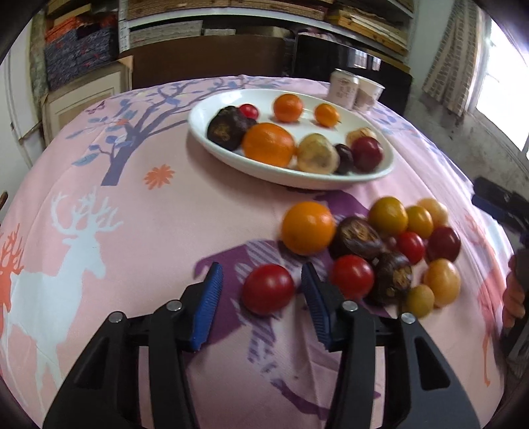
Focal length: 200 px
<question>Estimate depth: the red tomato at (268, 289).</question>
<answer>Roughly 10.2cm.</answer>
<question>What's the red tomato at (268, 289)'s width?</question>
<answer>Roughly 3.1cm.</answer>
